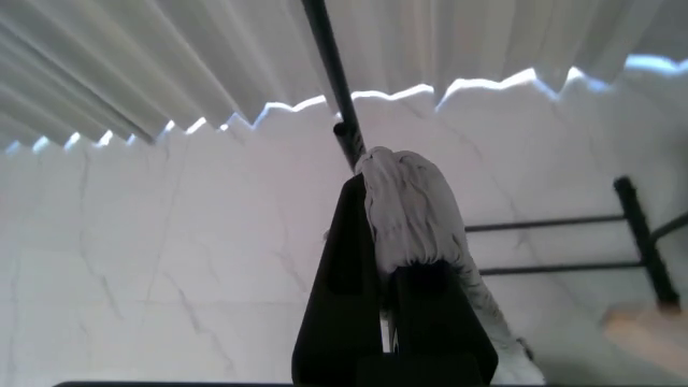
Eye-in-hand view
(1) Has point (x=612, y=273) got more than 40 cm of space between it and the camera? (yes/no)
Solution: Yes
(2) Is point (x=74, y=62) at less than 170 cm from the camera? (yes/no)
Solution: Yes
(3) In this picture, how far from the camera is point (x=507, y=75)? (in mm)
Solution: 1290 mm
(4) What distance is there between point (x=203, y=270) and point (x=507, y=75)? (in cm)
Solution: 135.6 cm
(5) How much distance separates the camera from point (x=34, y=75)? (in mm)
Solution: 1316 mm
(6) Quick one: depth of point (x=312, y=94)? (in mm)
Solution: 1433 mm
